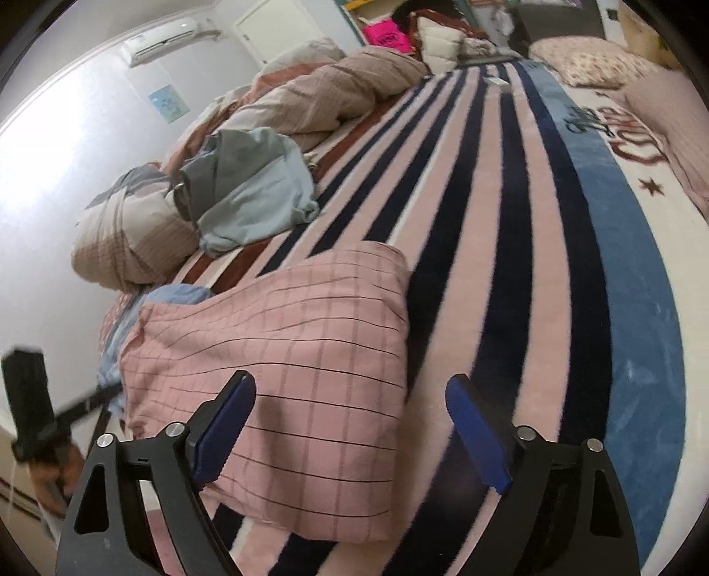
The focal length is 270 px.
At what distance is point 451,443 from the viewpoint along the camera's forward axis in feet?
0.425

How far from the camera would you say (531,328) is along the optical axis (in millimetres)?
146

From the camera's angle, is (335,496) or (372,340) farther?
(372,340)

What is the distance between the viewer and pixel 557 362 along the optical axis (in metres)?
0.125

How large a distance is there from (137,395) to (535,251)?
0.387 metres

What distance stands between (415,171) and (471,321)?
0.251 metres

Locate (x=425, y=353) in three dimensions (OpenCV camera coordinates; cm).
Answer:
(5.1, 3.5, 17.4)

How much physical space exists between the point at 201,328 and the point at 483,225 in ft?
0.865

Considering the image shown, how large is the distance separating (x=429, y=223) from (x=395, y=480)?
0.224 meters

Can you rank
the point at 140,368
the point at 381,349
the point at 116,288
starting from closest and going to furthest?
the point at 381,349, the point at 140,368, the point at 116,288

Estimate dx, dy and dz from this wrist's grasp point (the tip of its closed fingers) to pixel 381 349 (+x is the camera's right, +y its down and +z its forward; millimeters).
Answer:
(17, -11, 13)

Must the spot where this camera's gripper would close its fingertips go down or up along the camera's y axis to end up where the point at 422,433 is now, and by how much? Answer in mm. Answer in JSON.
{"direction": "down", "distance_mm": 40}

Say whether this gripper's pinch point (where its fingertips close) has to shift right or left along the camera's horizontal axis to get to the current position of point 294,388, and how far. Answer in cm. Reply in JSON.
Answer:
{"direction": "left", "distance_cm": 2.9}

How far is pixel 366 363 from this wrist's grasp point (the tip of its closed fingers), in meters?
0.011

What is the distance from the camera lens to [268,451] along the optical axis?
11.8cm

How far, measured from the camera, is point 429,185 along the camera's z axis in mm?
299

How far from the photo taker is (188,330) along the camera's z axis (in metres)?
0.213

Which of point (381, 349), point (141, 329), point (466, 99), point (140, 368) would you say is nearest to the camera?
point (381, 349)

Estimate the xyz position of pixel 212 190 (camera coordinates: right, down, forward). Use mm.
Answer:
(-257, -211, 442)

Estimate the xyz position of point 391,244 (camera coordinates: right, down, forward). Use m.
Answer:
(0.042, -0.056, 0.259)

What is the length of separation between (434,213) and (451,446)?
0.218 m

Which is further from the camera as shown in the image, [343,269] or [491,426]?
[343,269]

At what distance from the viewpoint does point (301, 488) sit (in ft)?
0.343

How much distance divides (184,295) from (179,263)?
0.299 meters

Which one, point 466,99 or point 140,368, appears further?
point 466,99

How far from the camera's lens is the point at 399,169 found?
0.359 m

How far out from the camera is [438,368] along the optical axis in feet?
0.535
